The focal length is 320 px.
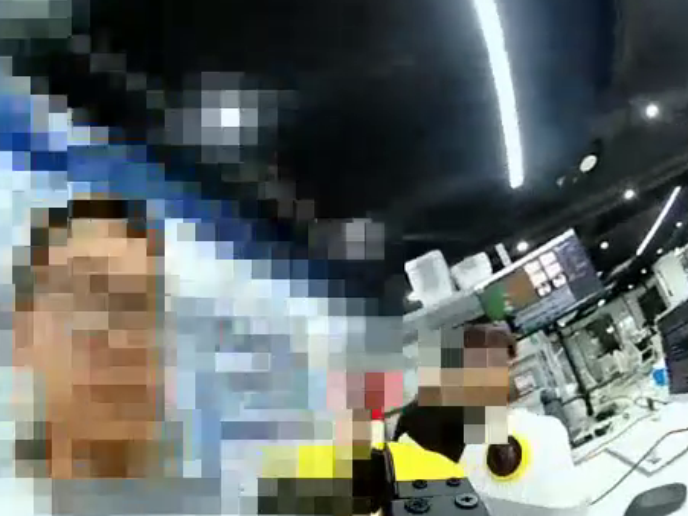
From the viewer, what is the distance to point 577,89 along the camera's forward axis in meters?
2.171

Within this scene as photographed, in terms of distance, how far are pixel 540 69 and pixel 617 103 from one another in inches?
49.13

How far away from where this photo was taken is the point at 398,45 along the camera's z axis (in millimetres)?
1860

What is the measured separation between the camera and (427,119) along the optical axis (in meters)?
2.402

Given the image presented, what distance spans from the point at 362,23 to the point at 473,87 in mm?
1032

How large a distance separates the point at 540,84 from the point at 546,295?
206.6cm

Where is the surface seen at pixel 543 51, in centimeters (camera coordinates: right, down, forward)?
(159.4, -180.7, 190.3)

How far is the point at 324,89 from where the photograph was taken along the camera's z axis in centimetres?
210.0

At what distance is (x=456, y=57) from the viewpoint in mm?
1948

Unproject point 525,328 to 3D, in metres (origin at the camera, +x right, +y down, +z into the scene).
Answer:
(0.921, 0.350, 1.423)

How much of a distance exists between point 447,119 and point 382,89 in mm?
638

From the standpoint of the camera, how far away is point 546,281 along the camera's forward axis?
1.393m

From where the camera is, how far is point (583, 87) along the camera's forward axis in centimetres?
214.7

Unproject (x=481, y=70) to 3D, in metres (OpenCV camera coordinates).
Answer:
(1.015, -1.492, 2.040)

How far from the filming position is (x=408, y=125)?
2.444 meters

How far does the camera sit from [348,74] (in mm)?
2020

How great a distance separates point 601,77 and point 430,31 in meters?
1.904

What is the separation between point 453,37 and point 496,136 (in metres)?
1.091
